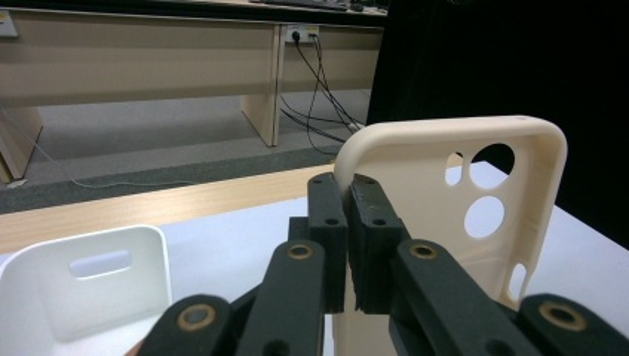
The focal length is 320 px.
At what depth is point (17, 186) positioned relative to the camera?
1370mm

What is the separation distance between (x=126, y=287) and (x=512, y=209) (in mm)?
289

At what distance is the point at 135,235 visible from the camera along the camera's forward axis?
243 mm

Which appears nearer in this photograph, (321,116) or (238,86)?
(238,86)

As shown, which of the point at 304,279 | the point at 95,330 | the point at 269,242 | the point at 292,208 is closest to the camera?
the point at 304,279

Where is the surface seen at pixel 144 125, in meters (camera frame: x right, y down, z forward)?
(-1.048, -0.330, 1.982)

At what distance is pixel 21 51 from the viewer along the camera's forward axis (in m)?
1.206

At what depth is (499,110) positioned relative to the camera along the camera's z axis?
113.1cm

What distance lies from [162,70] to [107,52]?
21.3cm

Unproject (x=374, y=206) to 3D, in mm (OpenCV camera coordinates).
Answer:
(16, 8, 86)

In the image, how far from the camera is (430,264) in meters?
0.065

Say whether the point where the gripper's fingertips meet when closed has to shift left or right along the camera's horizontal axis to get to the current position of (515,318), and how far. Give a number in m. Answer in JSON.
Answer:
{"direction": "right", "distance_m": 0.027}

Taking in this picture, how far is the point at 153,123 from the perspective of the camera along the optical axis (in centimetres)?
200.8

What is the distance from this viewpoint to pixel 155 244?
24.9 cm

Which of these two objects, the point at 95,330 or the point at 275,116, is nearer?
the point at 95,330

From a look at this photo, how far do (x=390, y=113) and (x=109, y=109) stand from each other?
1817 mm

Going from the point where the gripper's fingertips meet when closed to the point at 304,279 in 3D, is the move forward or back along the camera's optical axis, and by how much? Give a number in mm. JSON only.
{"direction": "back", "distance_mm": 52}

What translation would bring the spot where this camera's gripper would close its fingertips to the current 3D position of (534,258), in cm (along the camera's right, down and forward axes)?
(12.1, 4.0, 7.5)

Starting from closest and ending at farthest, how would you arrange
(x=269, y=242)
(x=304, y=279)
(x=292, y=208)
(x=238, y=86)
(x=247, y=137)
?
(x=304, y=279)
(x=269, y=242)
(x=292, y=208)
(x=238, y=86)
(x=247, y=137)

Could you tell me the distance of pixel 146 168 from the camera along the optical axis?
63.00 inches

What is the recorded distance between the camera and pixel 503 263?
19.9 cm

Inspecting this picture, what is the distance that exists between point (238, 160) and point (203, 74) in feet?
1.563

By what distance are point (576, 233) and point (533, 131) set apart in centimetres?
46.1

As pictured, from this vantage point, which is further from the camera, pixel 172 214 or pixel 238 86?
pixel 238 86

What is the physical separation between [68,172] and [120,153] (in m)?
0.254

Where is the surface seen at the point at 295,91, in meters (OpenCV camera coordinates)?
(-0.100, -0.487, 1.792)

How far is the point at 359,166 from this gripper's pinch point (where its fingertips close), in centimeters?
2.3
